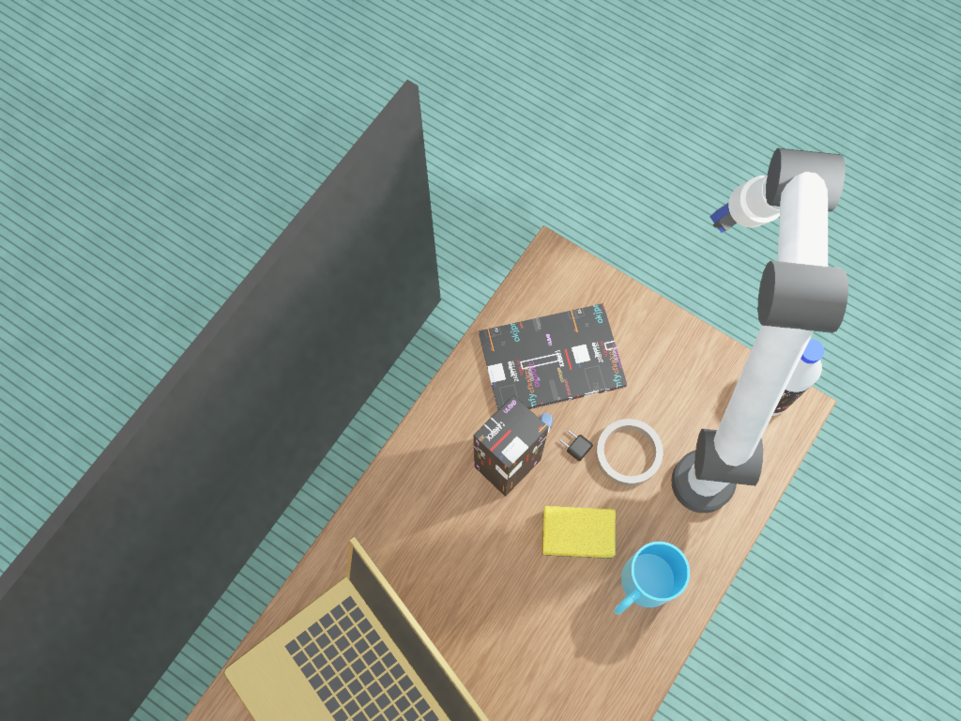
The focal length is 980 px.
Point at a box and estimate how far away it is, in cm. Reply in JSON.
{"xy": [509, 445], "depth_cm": 125.9}
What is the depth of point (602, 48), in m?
2.46
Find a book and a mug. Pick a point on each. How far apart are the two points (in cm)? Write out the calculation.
Book: at (553, 358), depth: about 148.1 cm
Mug: at (654, 575), depth: about 138.7 cm
Difference across the image: about 33.7 cm
Depth difference = 148.1 - 138.7 = 9.4 cm
Distance = sqrt(difference across the image^2 + depth difference^2) = sqrt(33.7^2 + 9.4^2) = 35.0 cm
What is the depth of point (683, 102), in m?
2.41
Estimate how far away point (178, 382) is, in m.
1.31
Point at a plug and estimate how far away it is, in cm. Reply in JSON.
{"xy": [578, 446], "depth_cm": 143.5}
